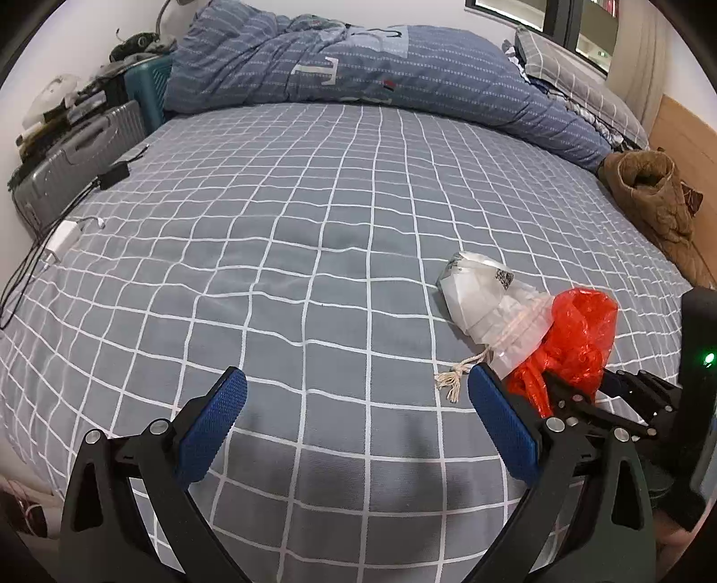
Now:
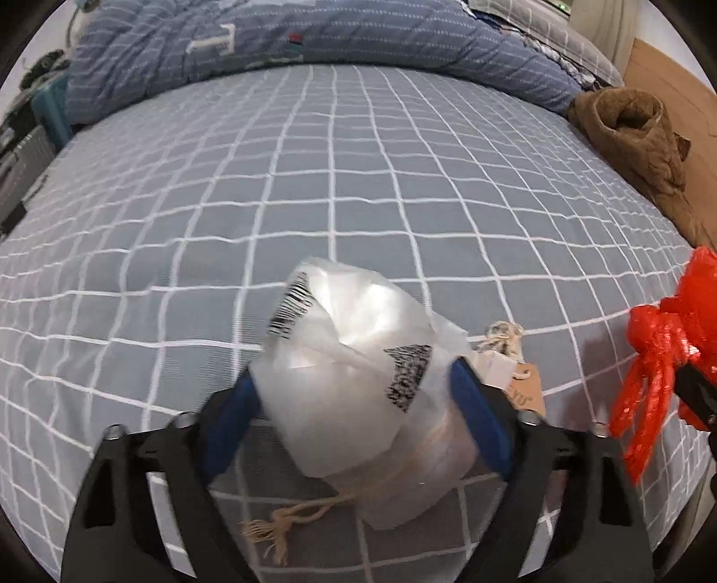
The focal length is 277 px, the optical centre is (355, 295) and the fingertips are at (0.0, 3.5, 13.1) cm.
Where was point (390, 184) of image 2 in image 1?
[483, 219]
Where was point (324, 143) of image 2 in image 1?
[435, 183]
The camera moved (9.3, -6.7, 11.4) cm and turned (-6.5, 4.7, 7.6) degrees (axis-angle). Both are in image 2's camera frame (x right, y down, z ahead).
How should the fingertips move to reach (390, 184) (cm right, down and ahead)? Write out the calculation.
Same point in image 1: (483, 219)
Lens distortion: too large to triangulate
Estimated depth ≈ 20.1 cm
Right of the camera ≈ 2.7 cm
Down from the camera ≈ -8.5 cm
From the fingertips = (right, down, depth) - fingertips = (2.7, -8.5, 20.1) - (0.0, 3.5, 13.1) = (2.7, -12.0, 7.0) cm
Would closing now pinch that exact spot? no
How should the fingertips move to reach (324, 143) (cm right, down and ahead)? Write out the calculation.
Same point in image 1: (435, 183)
Lens distortion: too large to triangulate
Estimated depth ≈ 23.7 cm
Right of the camera ≈ -3.1 cm
Down from the camera ≈ -14.6 cm
From the fingertips = (right, down, depth) - fingertips = (-3.1, -14.6, 23.7) - (0.0, 3.5, 13.1) = (-3.1, -18.1, 10.6) cm
Would closing now pinch that exact spot? no
